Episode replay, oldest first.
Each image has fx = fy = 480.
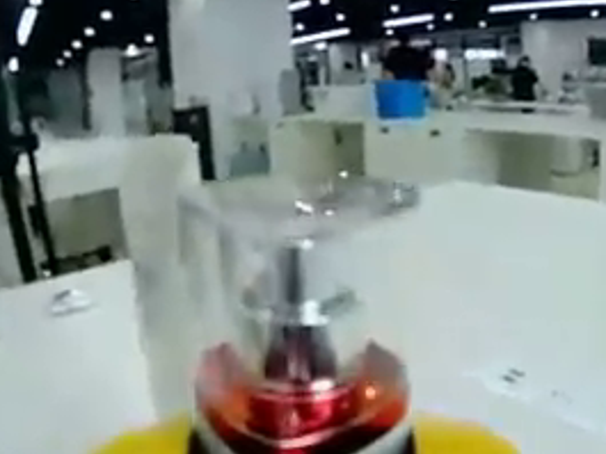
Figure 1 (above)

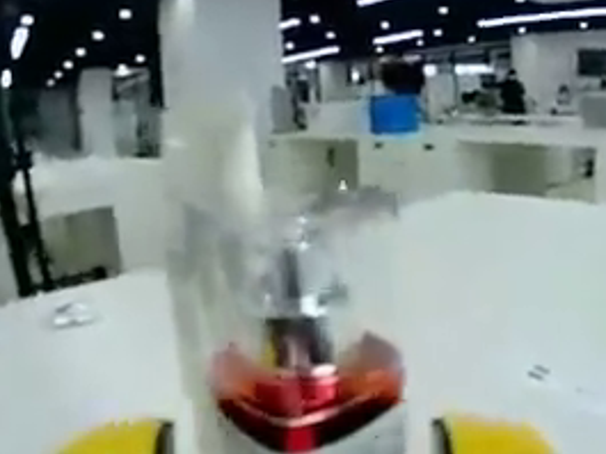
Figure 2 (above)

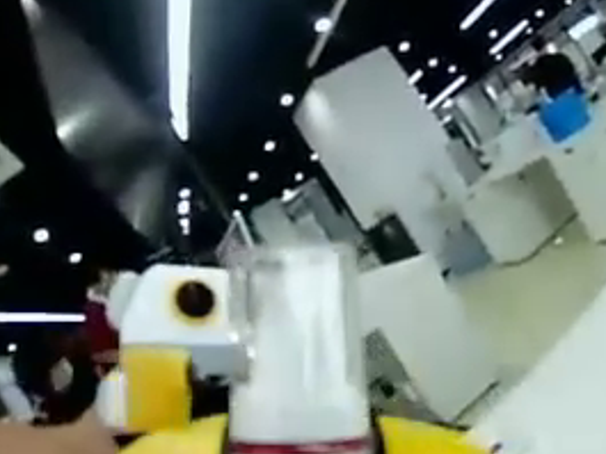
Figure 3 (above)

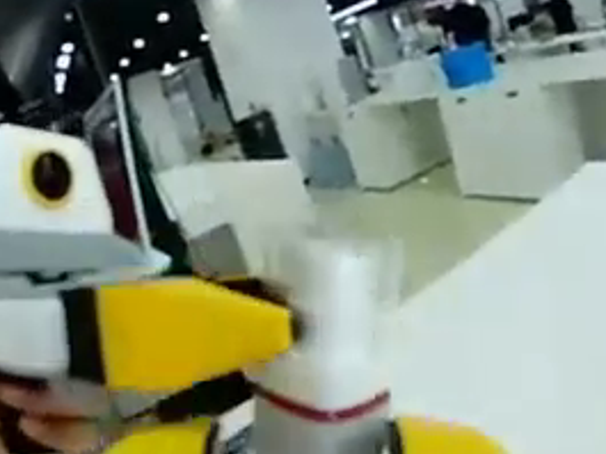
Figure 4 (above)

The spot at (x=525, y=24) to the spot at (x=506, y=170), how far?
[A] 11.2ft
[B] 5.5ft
A
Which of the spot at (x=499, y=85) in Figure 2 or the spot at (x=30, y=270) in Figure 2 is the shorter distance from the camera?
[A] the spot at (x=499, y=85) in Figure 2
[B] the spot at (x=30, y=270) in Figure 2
B
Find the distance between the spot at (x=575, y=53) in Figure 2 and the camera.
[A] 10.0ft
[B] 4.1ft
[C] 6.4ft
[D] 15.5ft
D
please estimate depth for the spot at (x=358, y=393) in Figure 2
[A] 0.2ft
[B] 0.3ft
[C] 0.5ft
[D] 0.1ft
B
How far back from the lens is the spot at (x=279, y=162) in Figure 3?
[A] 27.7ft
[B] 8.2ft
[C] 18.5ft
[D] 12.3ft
C
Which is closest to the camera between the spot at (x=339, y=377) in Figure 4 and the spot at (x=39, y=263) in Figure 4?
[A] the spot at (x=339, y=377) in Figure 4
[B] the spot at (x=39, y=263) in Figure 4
A
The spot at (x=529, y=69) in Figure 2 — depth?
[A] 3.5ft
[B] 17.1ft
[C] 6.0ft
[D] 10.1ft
B
